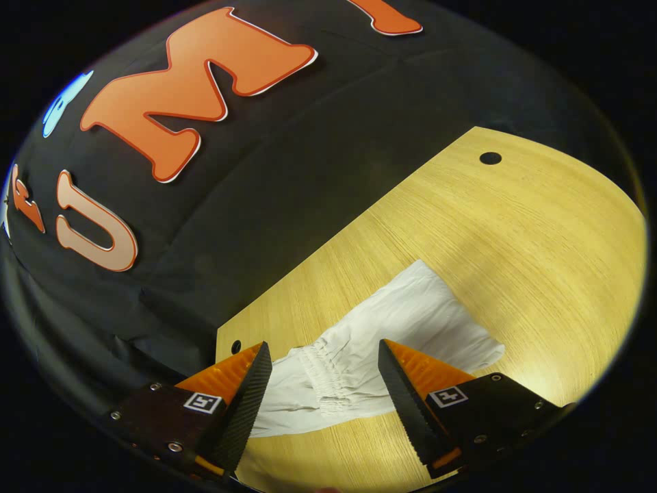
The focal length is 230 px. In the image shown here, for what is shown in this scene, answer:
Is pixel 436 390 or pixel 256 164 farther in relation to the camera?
pixel 256 164

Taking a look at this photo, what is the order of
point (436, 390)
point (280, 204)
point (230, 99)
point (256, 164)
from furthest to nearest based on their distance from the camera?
point (280, 204) > point (256, 164) > point (230, 99) > point (436, 390)

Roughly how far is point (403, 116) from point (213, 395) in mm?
508

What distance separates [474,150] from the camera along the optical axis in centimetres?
38.1

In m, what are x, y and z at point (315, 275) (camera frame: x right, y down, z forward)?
(-0.030, 0.078, 0.510)

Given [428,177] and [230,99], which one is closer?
[230,99]

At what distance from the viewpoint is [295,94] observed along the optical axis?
26.4 centimetres

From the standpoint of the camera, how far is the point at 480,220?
310 mm

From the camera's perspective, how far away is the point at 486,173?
1.111ft

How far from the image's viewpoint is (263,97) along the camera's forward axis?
25.2 centimetres

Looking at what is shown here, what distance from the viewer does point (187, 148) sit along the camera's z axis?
264mm

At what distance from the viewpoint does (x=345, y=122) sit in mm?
330

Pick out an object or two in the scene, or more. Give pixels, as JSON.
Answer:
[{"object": "wooden counter", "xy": [528, 226]}]

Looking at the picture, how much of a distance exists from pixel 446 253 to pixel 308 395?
14.36 inches

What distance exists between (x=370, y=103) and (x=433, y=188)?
0.236m

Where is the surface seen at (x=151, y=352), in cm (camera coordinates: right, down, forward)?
(-64.8, 44.4, 50.8)

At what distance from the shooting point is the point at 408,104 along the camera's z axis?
12.77 inches

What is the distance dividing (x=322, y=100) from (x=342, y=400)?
0.536m
